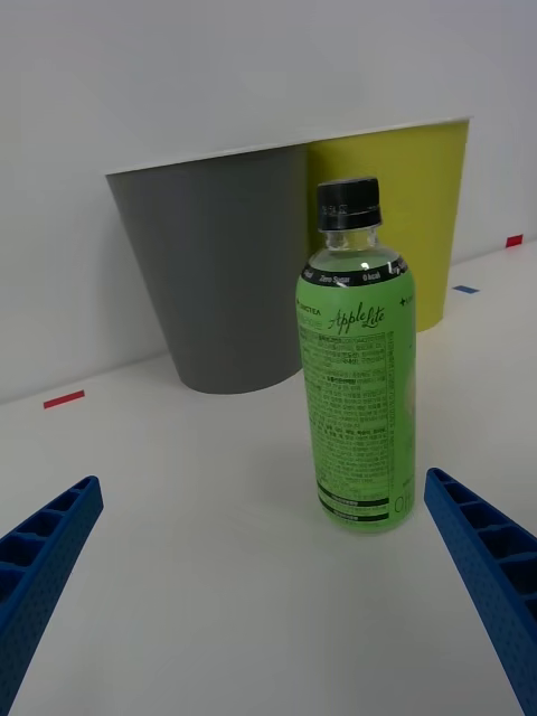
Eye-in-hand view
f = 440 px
The true width of the bottle is 6.1 centimeters.
Relative to the camera, the bottle sits at a depth of 23.4 centimeters.
